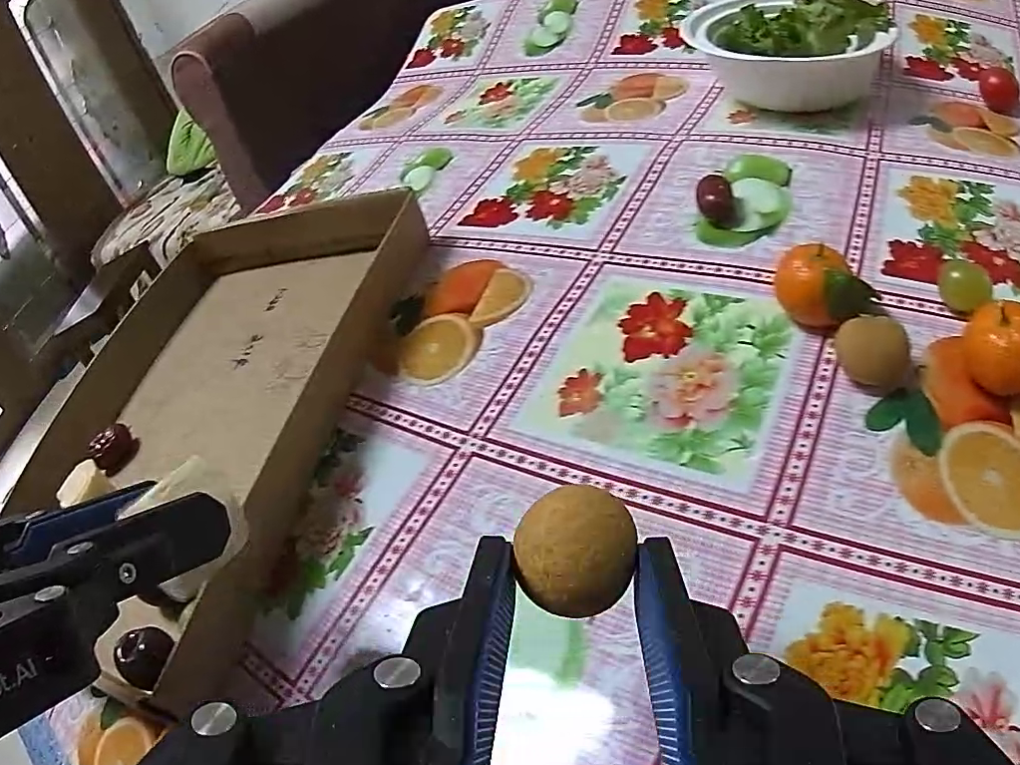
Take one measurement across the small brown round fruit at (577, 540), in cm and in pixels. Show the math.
Real size ≈ 2.6 cm
Edge pixels: (559, 617), (591, 486)
Apparent size = √((591 − 559)² + (617 − 486)²) = 135 px
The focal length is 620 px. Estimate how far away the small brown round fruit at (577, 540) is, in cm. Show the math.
Distance from the camera = focal length × real size ÷ apparent size = 620 × 2.6 ÷ 135 = 11.9 cm
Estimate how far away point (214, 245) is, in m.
0.391
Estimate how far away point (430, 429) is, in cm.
25.7
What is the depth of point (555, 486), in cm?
22.2
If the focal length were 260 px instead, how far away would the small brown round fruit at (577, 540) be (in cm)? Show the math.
Distance from the camera = focal length × real size ÷ apparent size = 260 × 2.6 ÷ 135 = 5.0 cm
